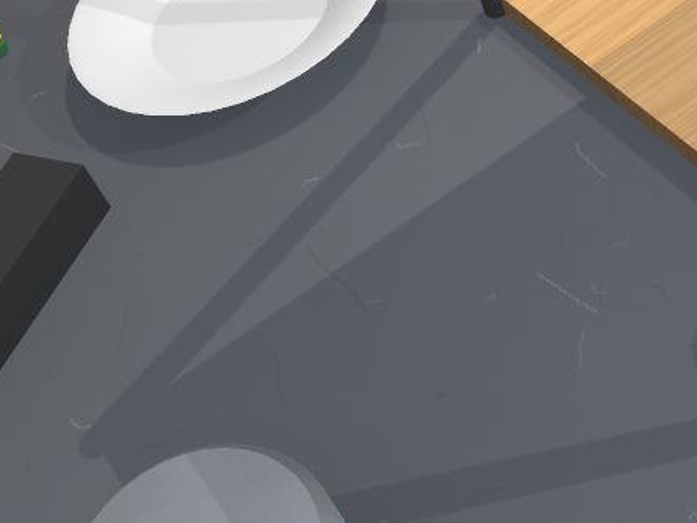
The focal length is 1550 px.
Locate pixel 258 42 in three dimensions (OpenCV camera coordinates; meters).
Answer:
(-0.036, -0.088, 0.626)

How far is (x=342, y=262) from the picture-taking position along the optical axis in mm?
541

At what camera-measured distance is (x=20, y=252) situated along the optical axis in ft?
1.84

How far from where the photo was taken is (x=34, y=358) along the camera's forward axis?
22.02 inches

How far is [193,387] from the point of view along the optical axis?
0.53 metres

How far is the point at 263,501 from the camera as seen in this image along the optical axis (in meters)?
0.45

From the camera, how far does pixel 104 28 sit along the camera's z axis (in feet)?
2.13

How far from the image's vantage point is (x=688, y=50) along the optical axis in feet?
1.77

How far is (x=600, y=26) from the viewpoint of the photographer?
560 mm

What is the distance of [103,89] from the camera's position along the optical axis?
0.62 metres

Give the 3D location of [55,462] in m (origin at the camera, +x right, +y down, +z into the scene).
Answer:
(-0.098, 0.067, 0.525)

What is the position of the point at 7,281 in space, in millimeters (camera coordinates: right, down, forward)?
(-121, 7, 556)
